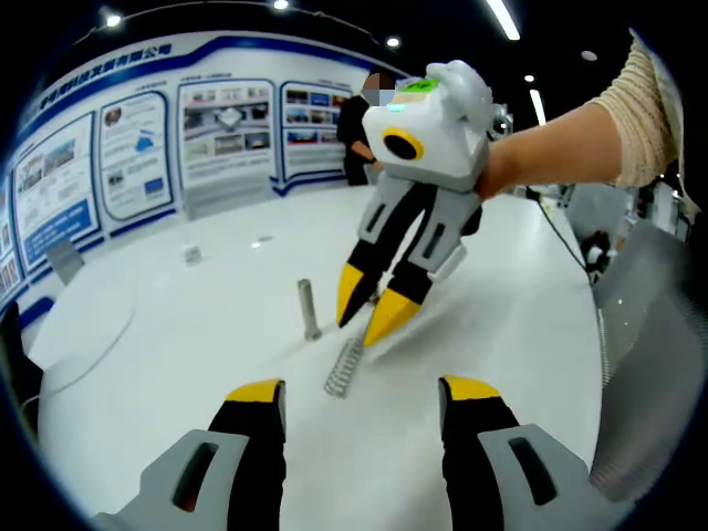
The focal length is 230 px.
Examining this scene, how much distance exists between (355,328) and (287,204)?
2.572 ft

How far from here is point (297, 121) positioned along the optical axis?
194.9cm

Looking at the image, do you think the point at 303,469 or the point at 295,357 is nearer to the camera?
the point at 303,469

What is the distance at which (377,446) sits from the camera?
0.381 feet

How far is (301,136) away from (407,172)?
238.5 centimetres

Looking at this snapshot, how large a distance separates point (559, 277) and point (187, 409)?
1.708 feet

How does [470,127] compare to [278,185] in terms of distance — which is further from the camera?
[278,185]

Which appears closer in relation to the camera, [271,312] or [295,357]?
[295,357]

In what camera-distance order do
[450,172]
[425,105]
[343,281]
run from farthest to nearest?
[343,281] → [450,172] → [425,105]

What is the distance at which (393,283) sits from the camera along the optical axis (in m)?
0.157

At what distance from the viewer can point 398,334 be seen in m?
0.212

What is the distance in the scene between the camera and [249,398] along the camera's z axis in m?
0.078

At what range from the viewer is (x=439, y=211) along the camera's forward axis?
0.151 m

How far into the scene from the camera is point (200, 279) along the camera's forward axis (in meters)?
0.318

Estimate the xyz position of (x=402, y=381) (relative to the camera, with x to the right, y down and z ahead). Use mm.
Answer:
(33, 84, 163)

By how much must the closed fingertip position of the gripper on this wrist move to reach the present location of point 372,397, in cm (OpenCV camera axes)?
(0.6, 3.2, 3.6)

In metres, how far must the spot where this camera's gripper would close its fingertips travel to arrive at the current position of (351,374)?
0.057

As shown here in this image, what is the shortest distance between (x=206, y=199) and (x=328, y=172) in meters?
1.804

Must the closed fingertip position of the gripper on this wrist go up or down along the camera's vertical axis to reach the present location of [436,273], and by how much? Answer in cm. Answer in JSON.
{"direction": "up", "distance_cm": 5.7}

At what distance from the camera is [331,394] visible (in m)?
0.150

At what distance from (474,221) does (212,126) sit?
2206 mm

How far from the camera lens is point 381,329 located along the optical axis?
0.512 ft

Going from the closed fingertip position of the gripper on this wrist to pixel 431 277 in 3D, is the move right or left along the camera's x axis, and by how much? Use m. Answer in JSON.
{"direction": "right", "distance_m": 0.044}

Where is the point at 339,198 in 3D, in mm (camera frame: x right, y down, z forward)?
(-80, -300, 930)

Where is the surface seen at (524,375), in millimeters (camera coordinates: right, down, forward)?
(142, 89, 149)

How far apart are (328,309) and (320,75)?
2.729m

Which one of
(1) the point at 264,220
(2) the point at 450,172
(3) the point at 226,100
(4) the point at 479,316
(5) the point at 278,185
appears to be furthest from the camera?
(5) the point at 278,185
